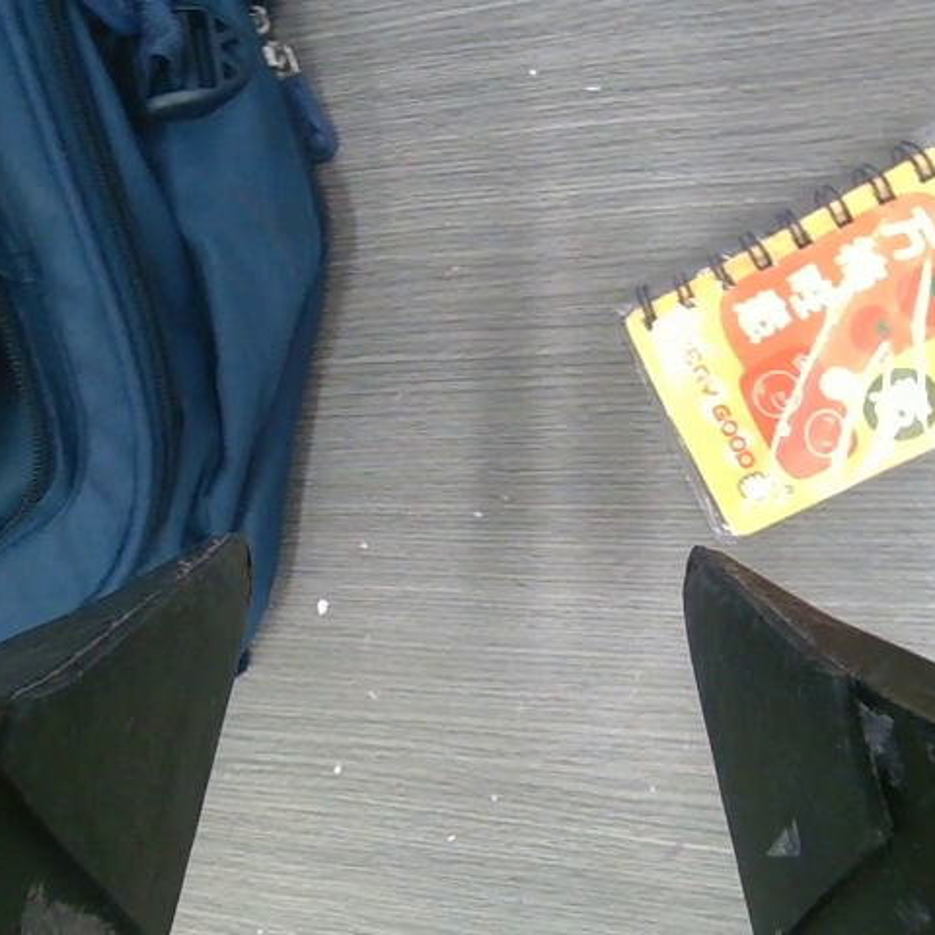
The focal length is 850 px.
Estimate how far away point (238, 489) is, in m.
0.273
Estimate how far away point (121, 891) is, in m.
0.099
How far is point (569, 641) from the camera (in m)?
0.294
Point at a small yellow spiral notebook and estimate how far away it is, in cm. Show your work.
Position in the image: (842, 332)
Edge pixels: (783, 225), (897, 467)
Span in the image = √((897 - 783)² + (467 - 225)²) = 268 px
Real span ≈ 8.1 cm
Distance = focal length · real span / span in the image = 850 · 8.1 / 268 = 25.7 cm
